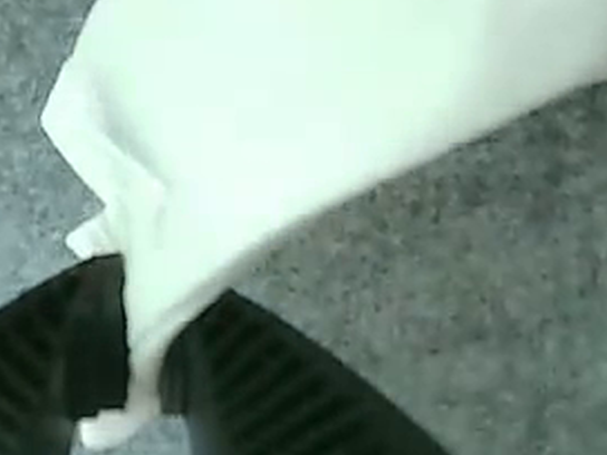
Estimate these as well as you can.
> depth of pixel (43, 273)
20.0 cm
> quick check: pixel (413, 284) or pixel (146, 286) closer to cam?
pixel (146, 286)
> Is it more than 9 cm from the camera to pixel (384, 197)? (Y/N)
Y
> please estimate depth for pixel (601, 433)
20.1 cm
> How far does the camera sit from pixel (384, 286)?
19.4 cm
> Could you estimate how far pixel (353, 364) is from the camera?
20.1 cm
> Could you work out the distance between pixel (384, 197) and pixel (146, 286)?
7.1 cm
